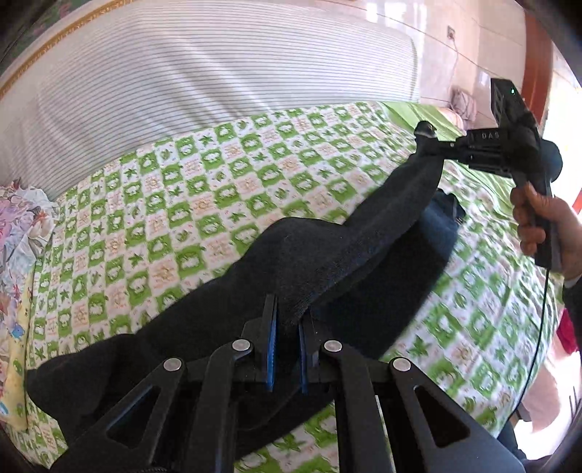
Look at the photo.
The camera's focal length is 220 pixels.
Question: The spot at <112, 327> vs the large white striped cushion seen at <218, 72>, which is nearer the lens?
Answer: spot at <112, 327>

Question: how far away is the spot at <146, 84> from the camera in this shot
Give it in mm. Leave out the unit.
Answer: 275

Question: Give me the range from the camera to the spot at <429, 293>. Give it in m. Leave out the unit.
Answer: 0.201

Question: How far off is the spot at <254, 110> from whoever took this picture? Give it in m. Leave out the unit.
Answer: 0.432

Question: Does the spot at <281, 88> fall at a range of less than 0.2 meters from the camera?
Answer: no

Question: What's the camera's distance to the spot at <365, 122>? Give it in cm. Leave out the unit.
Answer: 46.7

